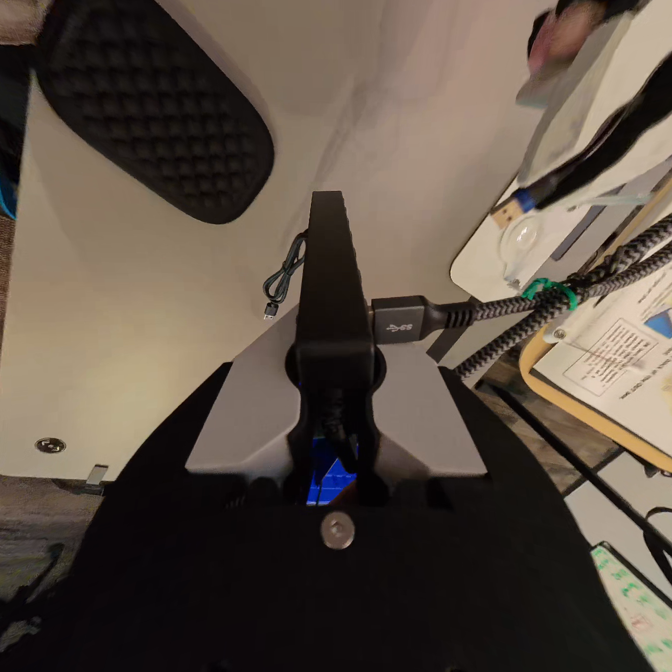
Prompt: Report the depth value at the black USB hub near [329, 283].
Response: 9.7 cm

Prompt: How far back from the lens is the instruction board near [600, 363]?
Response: 32.2 cm

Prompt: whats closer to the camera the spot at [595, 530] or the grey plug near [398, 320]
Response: the grey plug near [398, 320]

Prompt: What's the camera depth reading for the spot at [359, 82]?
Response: 29.6 cm

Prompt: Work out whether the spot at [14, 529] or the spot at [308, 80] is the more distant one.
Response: the spot at [14, 529]

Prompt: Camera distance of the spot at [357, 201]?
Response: 36.0 cm

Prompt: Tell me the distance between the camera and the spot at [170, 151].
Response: 27.0 cm

